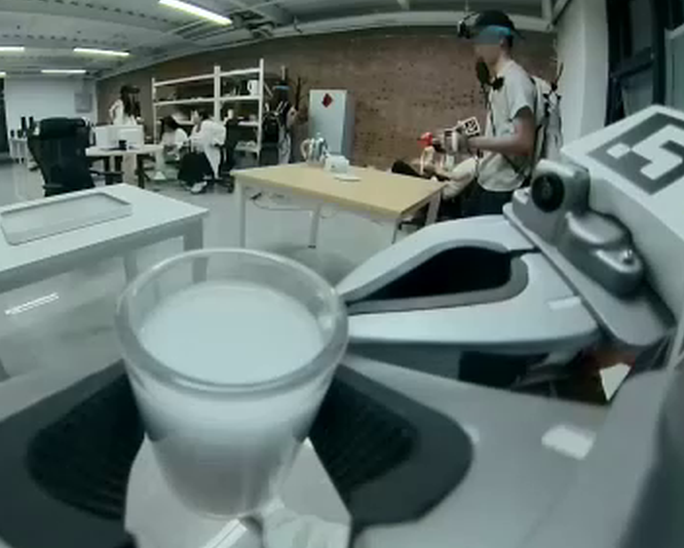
Of the pair point (318, 180) and the flat grey dish at (63, 221), the one farther out is point (318, 180).
The distance between the lens and point (110, 141) is 1.87 m.
Point (110, 137) lies at roughly 1.85 m from the camera.
Point (2, 160) has a depth from the camera of 3.02 m.
